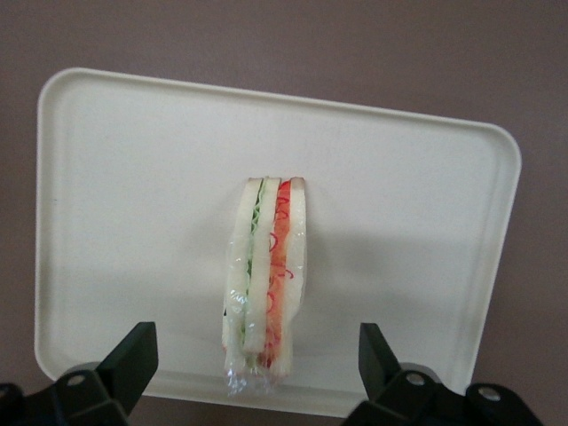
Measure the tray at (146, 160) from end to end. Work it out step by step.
Actual span ~ 38.8 cm
Opposite edges: (36, 221), (493, 282)
Span in the image = sqrt((493 - 36)**2 + (282 - 221)**2) = 461 px
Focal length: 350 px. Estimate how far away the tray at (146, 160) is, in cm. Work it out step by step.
Depth = focal length * actual span / span in the image = 350 * 38.8 / 461 = 29.5 cm
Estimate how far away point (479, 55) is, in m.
0.269
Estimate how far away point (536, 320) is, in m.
0.302
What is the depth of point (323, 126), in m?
0.276
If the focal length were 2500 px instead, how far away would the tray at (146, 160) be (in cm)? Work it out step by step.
Depth = focal length * actual span / span in the image = 2500 * 38.8 / 461 = 210.4 cm
